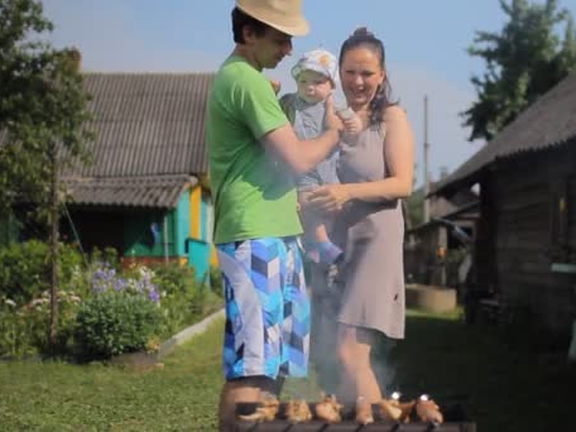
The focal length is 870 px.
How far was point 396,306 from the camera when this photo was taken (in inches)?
130

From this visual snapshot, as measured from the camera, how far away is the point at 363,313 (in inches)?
128

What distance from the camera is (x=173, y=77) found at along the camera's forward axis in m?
23.3

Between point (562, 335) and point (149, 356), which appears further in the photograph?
point (562, 335)

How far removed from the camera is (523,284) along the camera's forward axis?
42.9 ft

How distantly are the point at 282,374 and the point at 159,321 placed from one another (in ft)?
20.1

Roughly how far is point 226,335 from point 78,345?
20.2ft

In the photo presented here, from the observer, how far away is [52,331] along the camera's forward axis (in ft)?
29.1

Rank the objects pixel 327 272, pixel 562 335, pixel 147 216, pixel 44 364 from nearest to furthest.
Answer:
pixel 327 272
pixel 44 364
pixel 562 335
pixel 147 216

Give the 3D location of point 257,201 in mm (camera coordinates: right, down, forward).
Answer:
(-102, -48, 2866)

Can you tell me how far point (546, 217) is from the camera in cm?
1177

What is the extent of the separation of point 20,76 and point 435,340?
657 centimetres

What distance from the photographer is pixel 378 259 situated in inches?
130

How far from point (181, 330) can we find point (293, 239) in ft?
28.9

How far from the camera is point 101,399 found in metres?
6.37

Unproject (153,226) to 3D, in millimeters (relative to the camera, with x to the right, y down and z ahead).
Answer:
(-2830, 226, 18296)

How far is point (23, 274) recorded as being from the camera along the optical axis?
10.5 m

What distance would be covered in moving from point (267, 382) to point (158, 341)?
6.34 m

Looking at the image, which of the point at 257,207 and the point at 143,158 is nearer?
the point at 257,207

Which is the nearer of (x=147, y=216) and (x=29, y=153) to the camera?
(x=29, y=153)

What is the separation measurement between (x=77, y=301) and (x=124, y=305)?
1395 millimetres

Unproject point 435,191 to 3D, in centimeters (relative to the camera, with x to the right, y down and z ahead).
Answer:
(274, -46, 1607)

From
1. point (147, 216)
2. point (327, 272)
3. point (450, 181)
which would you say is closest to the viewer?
point (327, 272)
